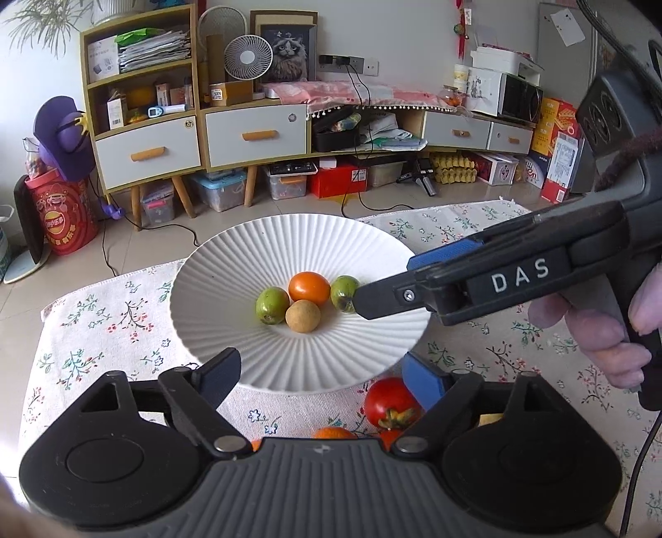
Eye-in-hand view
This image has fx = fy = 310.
what depth is point (207, 137) at
Use inches.
35.2
What is the distance between the camera and point (142, 238) (inches)?
38.1
I wonder if point (249, 405) is further away from the camera than point (406, 205).
No.
Camera distance of point (491, 210) (inches)?
17.9
Which is at a greater distance from the camera, point (370, 340) or point (347, 198)?
point (347, 198)
How far is it from point (406, 205) over to point (347, 198) (inches)?
9.5
I need the actual distance from point (142, 238) to point (249, 405), not the on-screen one. Use inches.
39.5
